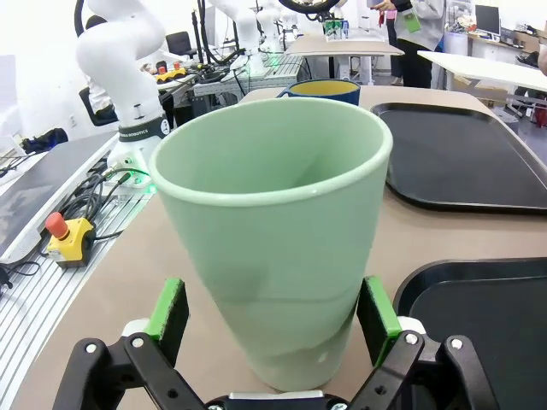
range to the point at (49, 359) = 20.3 centimetres.
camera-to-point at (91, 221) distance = 58.7 centimetres.
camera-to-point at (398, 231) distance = 29.2 centimetres.
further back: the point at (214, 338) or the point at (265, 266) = The point at (214, 338).
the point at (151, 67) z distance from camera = 182.1 centimetres.
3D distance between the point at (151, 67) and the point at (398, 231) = 206.0 centimetres.
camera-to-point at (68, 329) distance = 23.2 centimetres.
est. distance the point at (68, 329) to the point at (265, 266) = 26.0 centimetres.
